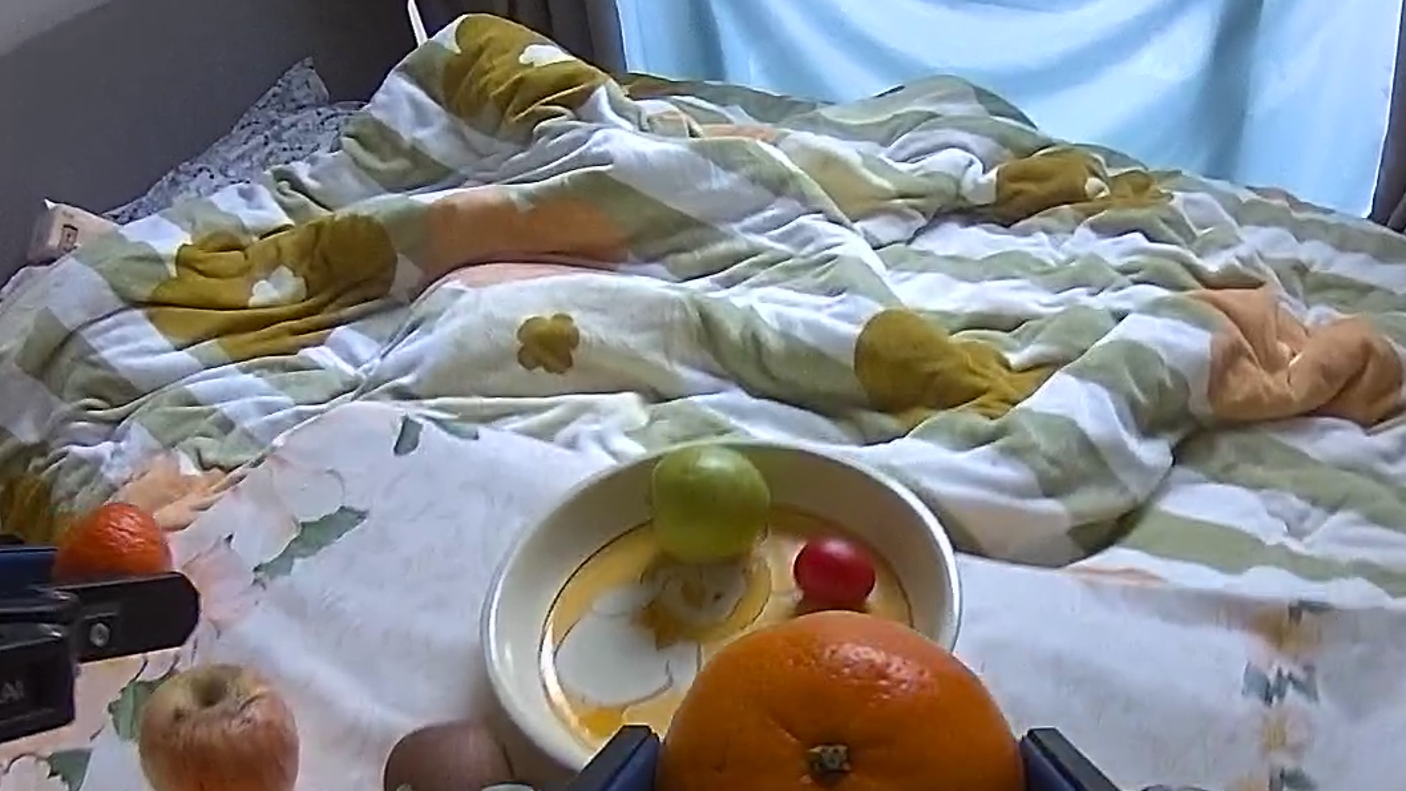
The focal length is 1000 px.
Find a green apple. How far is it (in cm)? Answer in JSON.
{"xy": [704, 489], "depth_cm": 42.7}
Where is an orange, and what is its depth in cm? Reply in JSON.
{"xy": [837, 771], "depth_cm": 11.5}
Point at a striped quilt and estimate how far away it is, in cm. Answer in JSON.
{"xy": [1119, 368], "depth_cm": 79.4}
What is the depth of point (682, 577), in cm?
44.6
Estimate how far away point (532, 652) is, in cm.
40.6
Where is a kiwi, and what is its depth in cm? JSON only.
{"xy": [447, 759], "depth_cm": 33.4}
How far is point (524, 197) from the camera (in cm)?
101.9
